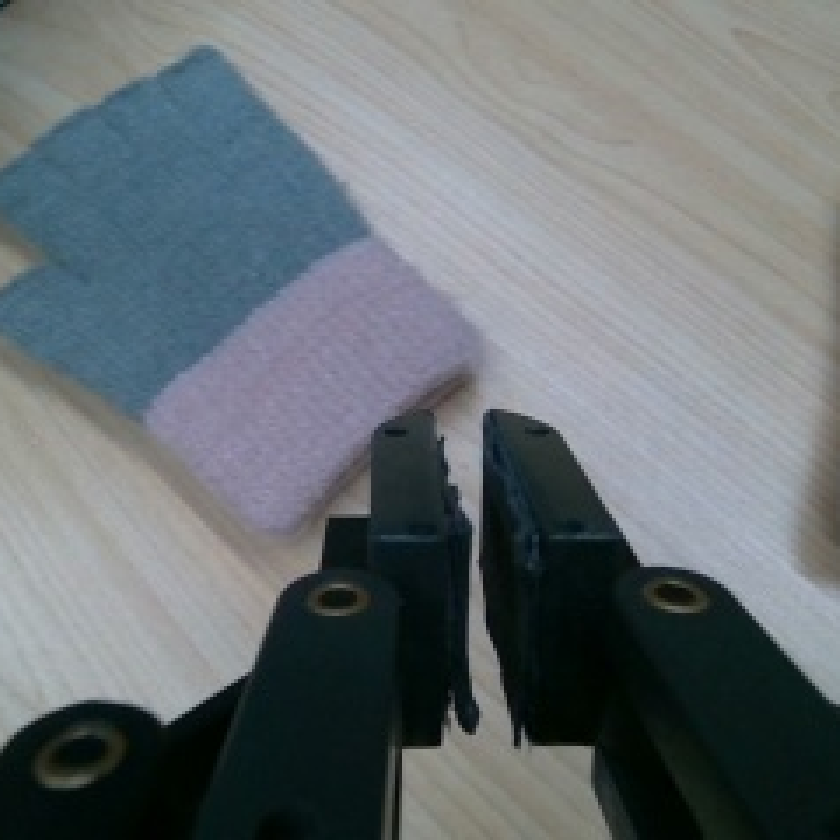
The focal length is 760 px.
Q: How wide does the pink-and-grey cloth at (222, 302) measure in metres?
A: 0.093 m
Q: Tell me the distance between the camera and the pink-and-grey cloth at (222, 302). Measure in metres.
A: 0.212 m
